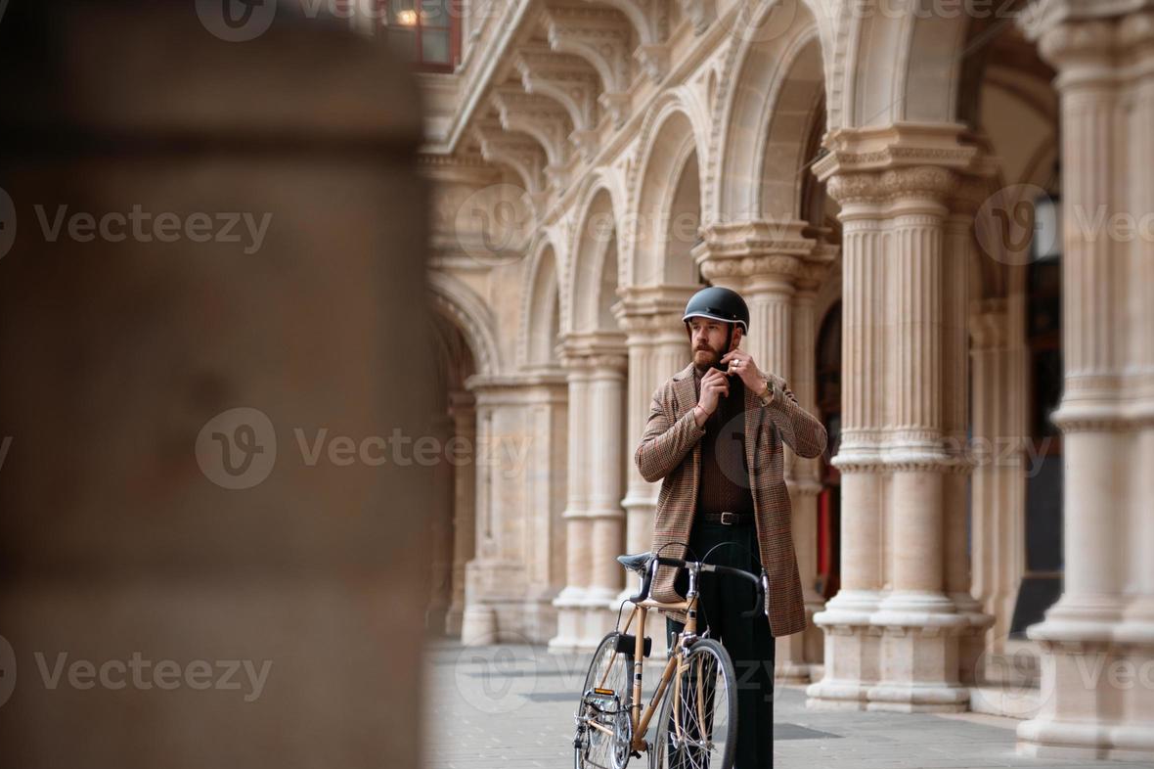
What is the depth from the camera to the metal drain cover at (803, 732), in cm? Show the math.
Opposite edges: (774, 735), (839, 736)
Physical span across the view ≈ 38.4 cm
Apparent span = √((839 − 774)² + (736 − 735)²) = 65 px
Focal length ≈ 3150 px
Depth = focal length × physical span ÷ apparent span = 3150 × 38.4 ÷ 65 = 1860.9 cm
